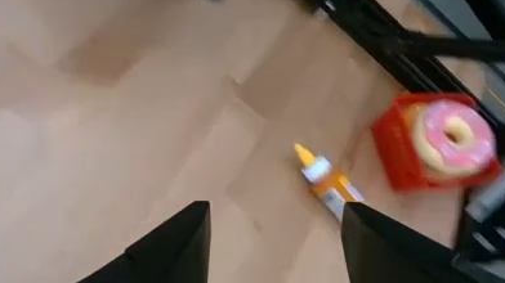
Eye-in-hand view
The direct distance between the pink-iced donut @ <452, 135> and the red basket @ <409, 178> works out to 65 mm.
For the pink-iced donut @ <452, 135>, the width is 86 mm.
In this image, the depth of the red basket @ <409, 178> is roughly 468 mm.
